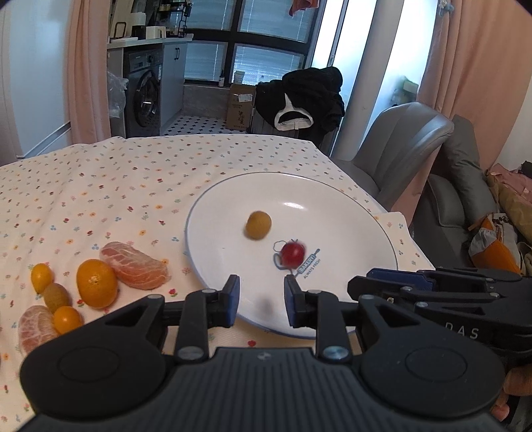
closer to camera (the yellow-green round fruit at column 258, row 225 vs the grey chair) ... the yellow-green round fruit
more distant: the small red fruit at column 293, row 254 or the white plate ... the white plate
the yellow-green round fruit at column 258, row 225 width estimate ... 2.5 cm
the grey chair at column 399, row 142 to the small red fruit at column 293, row 254 straight line ... 98.3 cm
